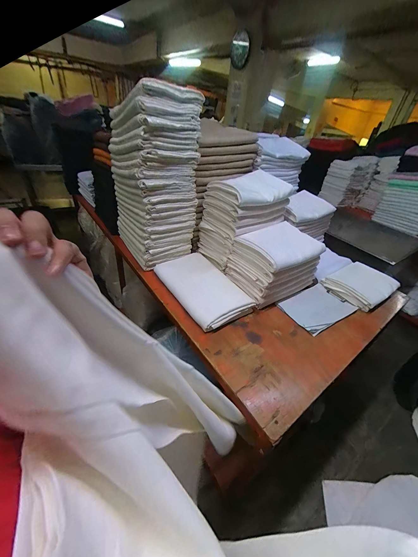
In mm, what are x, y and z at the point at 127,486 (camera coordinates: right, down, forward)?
(-72, 184, 197)

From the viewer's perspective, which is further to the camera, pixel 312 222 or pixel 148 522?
pixel 312 222

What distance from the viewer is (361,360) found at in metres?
1.59

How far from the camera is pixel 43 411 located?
17.2cm

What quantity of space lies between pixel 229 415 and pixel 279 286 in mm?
562

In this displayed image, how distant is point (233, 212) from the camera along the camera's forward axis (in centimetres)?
98.3

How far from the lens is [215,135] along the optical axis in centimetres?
100.8

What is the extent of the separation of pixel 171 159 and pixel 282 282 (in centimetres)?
69.7

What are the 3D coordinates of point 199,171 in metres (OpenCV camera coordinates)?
(-0.044, -0.491, 1.018)

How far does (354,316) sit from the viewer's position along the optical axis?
100.2cm

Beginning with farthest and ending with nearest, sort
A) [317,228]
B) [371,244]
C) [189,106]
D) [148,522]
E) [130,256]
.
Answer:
[371,244] > [317,228] > [130,256] > [189,106] > [148,522]

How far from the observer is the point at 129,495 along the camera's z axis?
7.77 inches

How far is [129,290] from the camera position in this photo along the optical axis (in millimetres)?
1443

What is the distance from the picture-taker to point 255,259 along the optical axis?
3.137ft

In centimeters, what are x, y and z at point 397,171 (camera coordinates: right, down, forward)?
(178.7, -101.4, 210.9)

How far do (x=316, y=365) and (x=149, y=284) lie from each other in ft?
2.56

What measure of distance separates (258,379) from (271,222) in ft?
2.48

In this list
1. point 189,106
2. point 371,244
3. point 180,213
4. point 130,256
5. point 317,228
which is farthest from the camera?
point 371,244

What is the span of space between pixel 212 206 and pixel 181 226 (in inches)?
7.44

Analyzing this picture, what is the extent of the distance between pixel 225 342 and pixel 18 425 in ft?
2.24

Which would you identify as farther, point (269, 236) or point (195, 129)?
point (269, 236)

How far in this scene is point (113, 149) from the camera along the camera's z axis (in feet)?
3.46

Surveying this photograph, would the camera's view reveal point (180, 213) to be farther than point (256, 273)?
Yes
